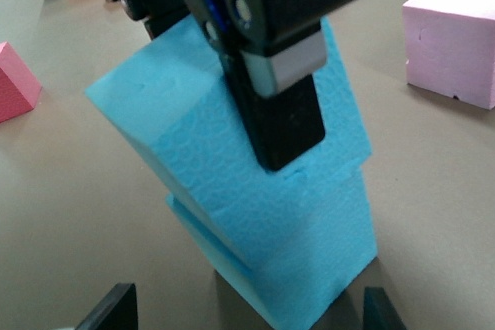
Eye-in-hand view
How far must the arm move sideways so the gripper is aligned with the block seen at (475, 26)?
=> 0.124 meters to the right
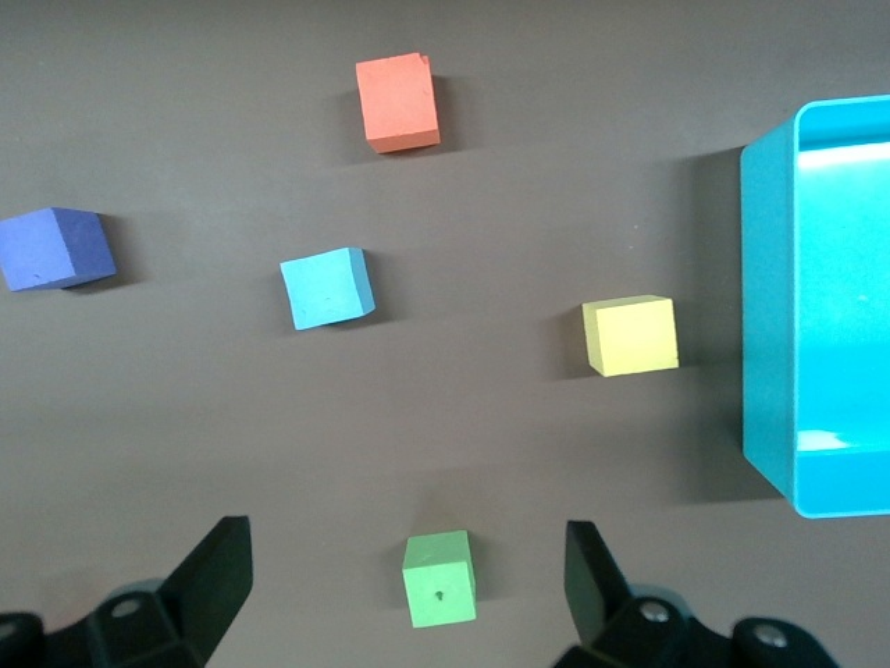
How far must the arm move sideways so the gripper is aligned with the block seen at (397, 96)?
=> 0.029 meters to the left
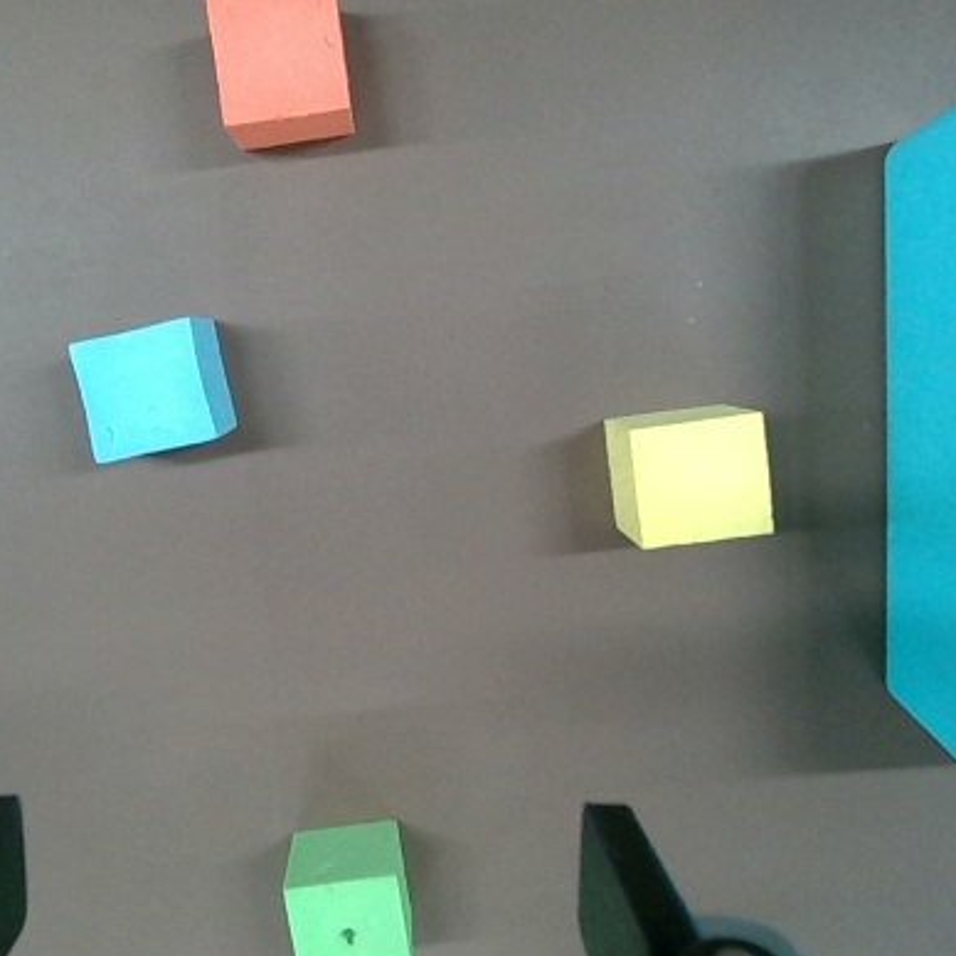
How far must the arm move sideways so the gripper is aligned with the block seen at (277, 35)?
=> 0.031 meters to the left
